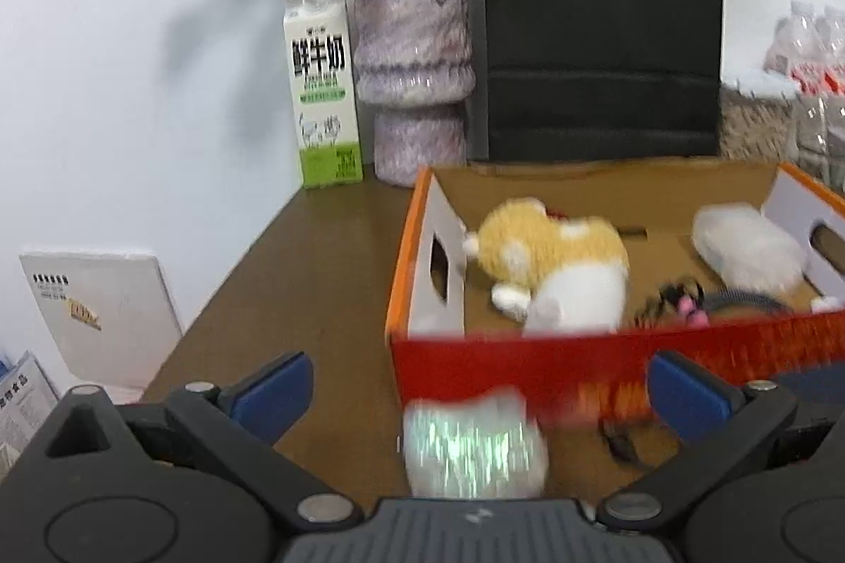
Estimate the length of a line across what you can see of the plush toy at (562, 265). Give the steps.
True size ≈ 10.0 cm
Endpoints: (480, 265), (628, 265)
Size in the image = 628 - 480 = 148 px
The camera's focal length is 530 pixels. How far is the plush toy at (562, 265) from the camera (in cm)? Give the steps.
Distance from the camera = focal length × true size / size in the image = 530 × 10.0 / 148 = 35.8 cm
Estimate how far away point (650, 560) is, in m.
0.049
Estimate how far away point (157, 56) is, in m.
0.652
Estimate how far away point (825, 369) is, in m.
0.232
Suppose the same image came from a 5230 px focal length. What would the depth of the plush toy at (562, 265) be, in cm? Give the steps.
Distance from the camera = focal length × true size / size in the image = 5230 × 10.0 / 148 = 353.4 cm
